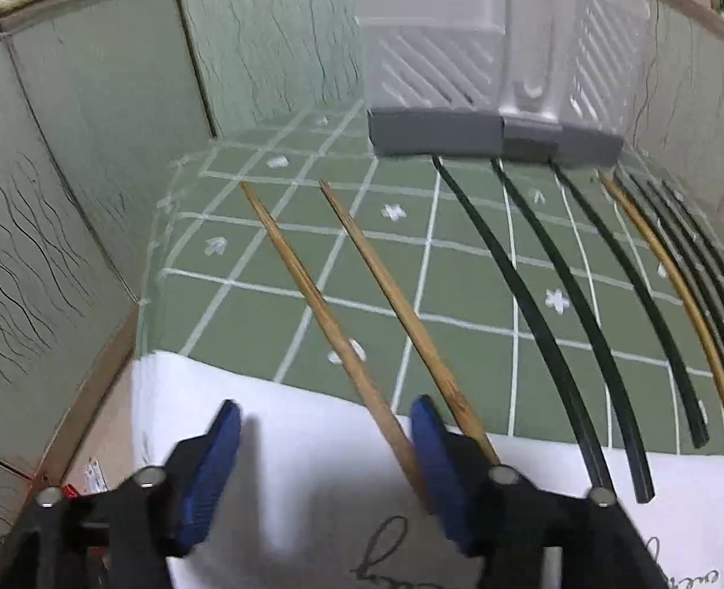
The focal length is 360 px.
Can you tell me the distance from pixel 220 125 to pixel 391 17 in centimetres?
76.1

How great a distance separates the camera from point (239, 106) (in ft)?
2.493

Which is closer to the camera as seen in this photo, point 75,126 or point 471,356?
point 471,356

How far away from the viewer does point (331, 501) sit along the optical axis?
4.23 inches

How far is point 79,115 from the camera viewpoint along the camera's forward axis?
1.405 ft

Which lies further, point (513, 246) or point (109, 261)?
point (109, 261)

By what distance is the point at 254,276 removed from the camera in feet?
0.599

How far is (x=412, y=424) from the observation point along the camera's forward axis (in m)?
0.116

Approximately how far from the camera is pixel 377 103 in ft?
0.772

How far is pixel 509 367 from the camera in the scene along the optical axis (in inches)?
5.63

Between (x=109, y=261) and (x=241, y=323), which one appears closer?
(x=241, y=323)

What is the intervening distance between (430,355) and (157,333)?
134mm

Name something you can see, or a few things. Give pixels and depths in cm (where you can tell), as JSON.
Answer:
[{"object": "grey utensil holder", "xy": [488, 78], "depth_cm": 21.7}, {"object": "green cabinet panels", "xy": [3, 236]}, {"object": "white cloth", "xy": [301, 492], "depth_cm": 10.9}]

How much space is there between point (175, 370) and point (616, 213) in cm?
30.9

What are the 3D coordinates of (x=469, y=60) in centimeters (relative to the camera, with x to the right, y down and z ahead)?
(8.0, -16.6, 20.8)

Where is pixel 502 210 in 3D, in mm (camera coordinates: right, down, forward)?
(91, -55, 216)

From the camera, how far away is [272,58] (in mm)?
651
